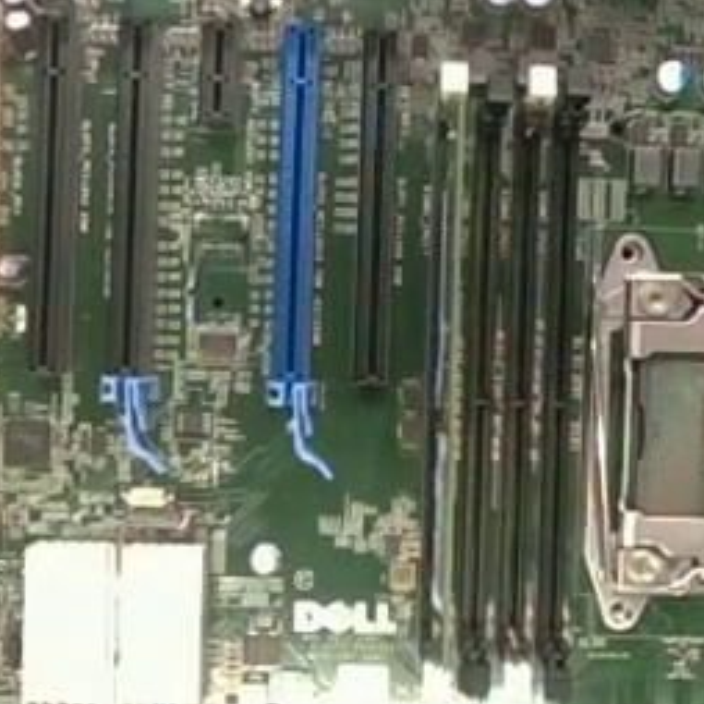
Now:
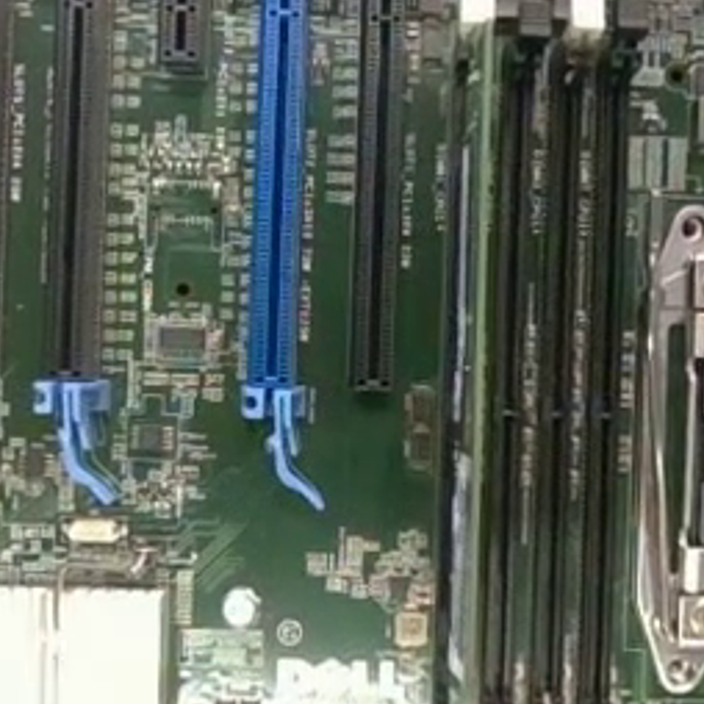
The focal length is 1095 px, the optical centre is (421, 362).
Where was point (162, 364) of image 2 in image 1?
[201, 363]
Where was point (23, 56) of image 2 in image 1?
[89, 114]
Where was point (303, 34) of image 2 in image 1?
[316, 98]
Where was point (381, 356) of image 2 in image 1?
[378, 356]
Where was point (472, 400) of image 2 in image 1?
[449, 391]
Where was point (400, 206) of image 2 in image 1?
[393, 235]
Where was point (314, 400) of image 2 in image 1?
[324, 392]
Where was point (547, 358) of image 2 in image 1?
[512, 358]
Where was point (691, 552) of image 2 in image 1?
[628, 515]
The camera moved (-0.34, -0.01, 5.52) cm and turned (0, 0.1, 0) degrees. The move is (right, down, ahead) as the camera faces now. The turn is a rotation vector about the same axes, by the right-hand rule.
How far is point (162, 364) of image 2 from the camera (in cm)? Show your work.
In image 1: (201, 363)
Lens distortion: small
Without the rotation = (201, 363) rotated by (0, -0.1, 0) degrees = (199, 363)
Parallax in x = 199 - 162 = 37 px
Pixels from centre = 199 - 421 = -222 px
Depth = (focal length * move right - pixels from centre * move ahead) / parallax = (1095 * (-0.34) - (-222) * 5.52) / 37 = (-372.3 - (-1225.44)) / 37 = 853.14 / 37 = 23.1 cm
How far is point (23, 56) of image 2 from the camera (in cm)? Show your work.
In image 1: (89, 114)
Lens distortion: small
Without the rotation = (89, 114) rotated by (0, -0.1, 0) degrees = (87, 114)
Parallax in x = 87 - 23 = 64 px
Pixels from centre = 87 - 421 = -334 px
Depth = (focal length * move right - pixels from centre * move ahead) / parallax = (1095 * (-0.34) - (-334) * 5.52) / 64 = (-372.3 - (-1843.68)) / 64 = 1471.38 / 64 = 23.0 cm
